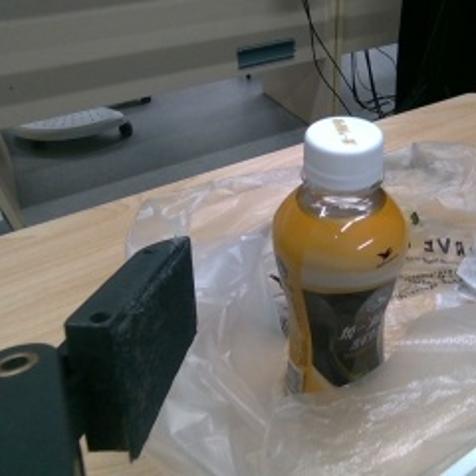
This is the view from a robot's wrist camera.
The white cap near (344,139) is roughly 0.028 meters across.
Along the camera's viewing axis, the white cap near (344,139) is 0.156 meters out.
